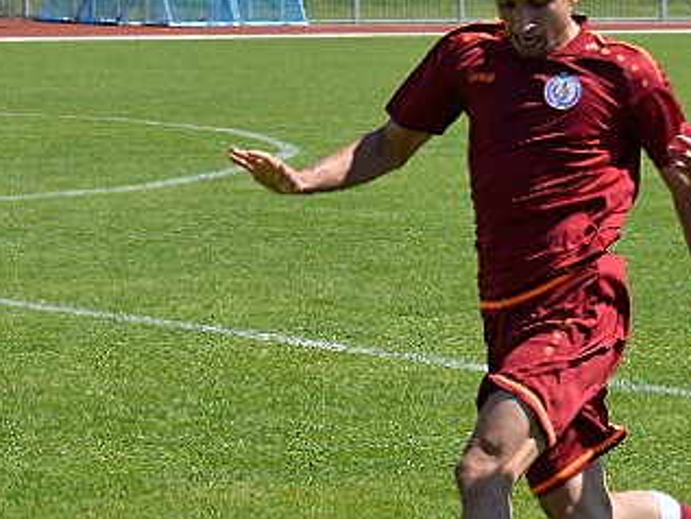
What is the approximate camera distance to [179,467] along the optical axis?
8.53 metres

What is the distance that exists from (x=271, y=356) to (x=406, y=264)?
10.2 ft

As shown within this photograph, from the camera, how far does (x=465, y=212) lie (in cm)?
1658

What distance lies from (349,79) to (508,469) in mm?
25946

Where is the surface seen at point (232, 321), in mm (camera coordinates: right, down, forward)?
(-513, 282, 11710)

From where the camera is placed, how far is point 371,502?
7.99m

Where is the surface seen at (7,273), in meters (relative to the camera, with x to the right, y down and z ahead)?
(-1.74, 0.08, 13.43)

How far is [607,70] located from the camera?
6.18 metres

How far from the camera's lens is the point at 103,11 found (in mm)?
50868

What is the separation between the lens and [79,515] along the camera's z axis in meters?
7.83

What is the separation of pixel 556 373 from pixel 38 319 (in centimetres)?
614

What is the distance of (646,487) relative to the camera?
815 centimetres

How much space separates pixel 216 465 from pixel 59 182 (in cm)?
1002

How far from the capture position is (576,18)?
6315 mm

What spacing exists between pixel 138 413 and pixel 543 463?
143 inches

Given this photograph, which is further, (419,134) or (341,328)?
(341,328)

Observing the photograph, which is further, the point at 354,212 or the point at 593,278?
the point at 354,212

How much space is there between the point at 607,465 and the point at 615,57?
2.58 meters

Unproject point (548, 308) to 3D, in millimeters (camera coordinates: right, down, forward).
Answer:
(480, 116, 6075)

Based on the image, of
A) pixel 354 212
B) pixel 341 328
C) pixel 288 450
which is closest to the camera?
pixel 288 450

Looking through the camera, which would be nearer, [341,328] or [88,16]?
[341,328]

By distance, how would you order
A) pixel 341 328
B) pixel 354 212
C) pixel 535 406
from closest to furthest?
1. pixel 535 406
2. pixel 341 328
3. pixel 354 212

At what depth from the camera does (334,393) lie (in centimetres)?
986
